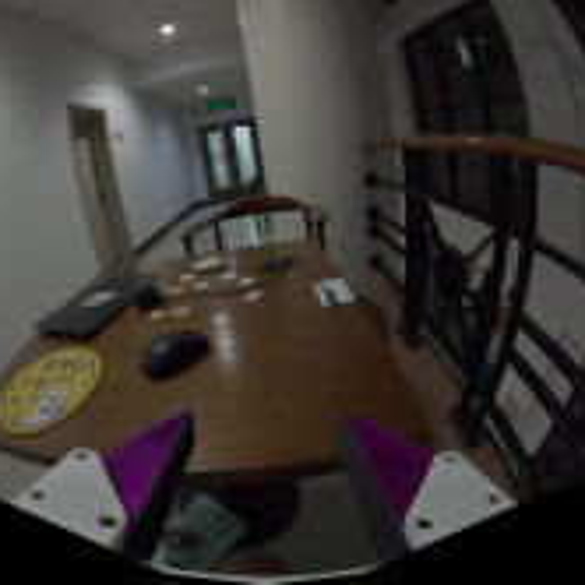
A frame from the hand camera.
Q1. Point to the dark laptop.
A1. column 96, row 311

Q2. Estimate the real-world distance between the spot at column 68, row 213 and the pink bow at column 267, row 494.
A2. not in frame

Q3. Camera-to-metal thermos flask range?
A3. no metal thermos flask in view

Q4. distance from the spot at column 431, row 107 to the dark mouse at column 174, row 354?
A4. 5.88 m

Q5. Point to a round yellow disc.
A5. column 47, row 392

